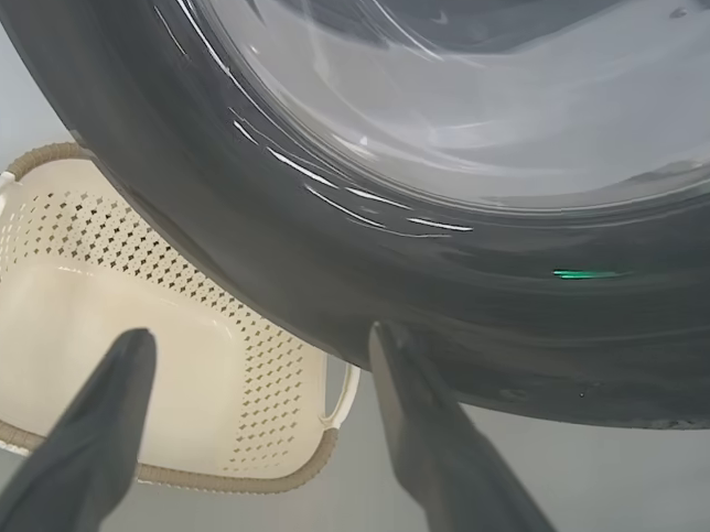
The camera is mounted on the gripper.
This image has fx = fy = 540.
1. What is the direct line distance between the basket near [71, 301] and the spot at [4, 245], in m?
about 0.092 m
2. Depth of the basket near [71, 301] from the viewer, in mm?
about 449 mm
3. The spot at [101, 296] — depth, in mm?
about 469 mm
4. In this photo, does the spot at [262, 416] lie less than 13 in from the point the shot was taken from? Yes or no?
no
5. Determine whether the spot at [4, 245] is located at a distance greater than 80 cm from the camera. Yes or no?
no
